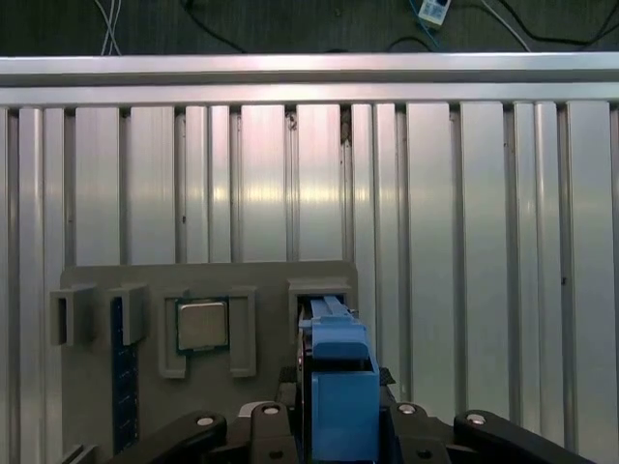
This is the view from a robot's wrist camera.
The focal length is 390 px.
[request] What's the depth to the square processor chip seen at (201, 325)?
[reply] 10.2 inches.
[request] What's the distance from my viewpoint to the point at (354, 407)?
[reply] 4.7 inches.
[request] Give the 3D distance separating the blue memory stick seen at (122, 378) and the square processor chip seen at (201, 325).
[reply] 2.3 inches.
[request] the depth at the blue memory stick seen at (122, 378)?
[reply] 9.7 inches.
[request] How far would I have to move to get from the disk seen at (339, 378) to the point at (354, 407) in a straight line?
[reply] 0.4 inches.
[request] From this vantage point, how far off is the point at (405, 48)?
[reply] 44.6 inches.
